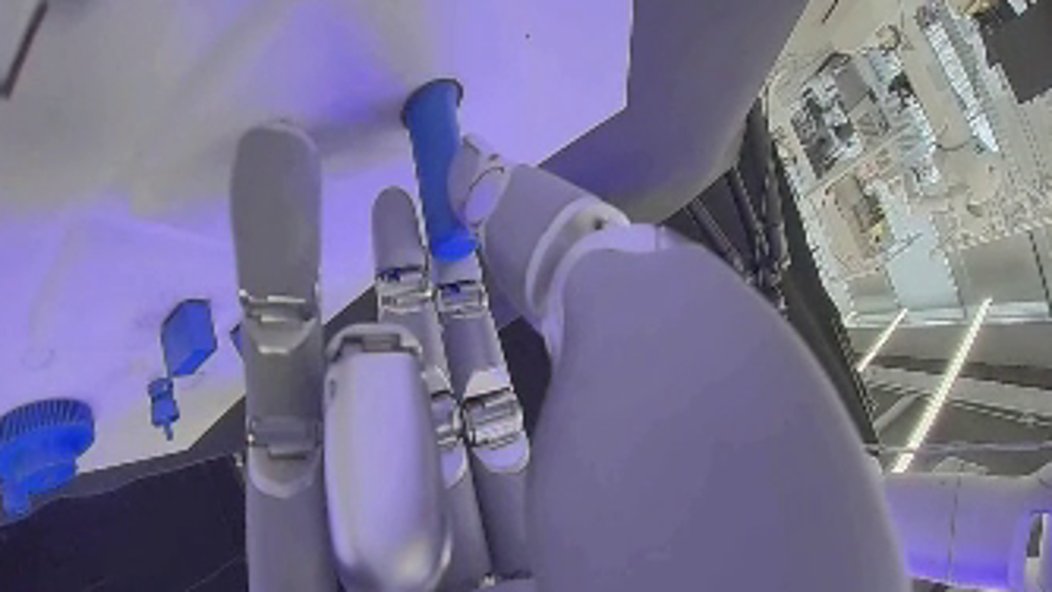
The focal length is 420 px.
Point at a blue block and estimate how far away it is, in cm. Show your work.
Pixel: (187, 332)
Edge pixels: (188, 300), (188, 373)
Apparent span = 373 - 300 = 73 px
Real span ≈ 2.2 cm
Distance = focal length × real span / apparent span = 420 × 2.2 / 73 = 12.7 cm
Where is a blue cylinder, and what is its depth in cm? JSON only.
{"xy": [433, 127], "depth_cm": 11.5}
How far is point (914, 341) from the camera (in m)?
3.685
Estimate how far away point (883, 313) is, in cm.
400.9
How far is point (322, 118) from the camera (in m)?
0.103
